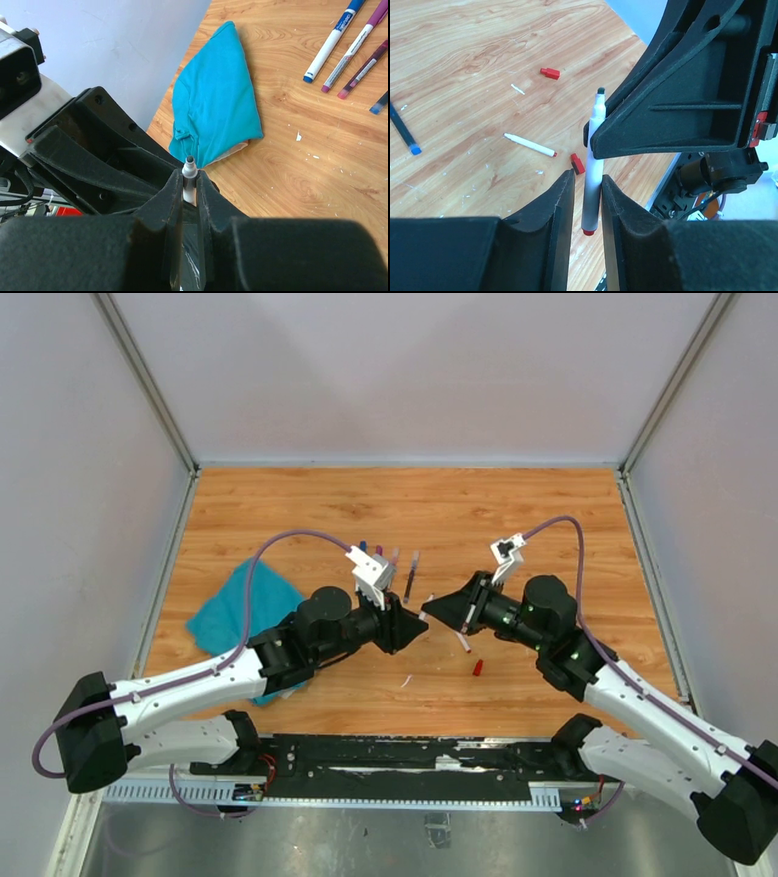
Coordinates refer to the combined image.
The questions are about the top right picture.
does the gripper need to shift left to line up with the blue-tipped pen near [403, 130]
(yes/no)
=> Yes
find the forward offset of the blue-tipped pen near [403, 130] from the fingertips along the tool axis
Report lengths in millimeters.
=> 113
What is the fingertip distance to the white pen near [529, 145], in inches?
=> 8.8
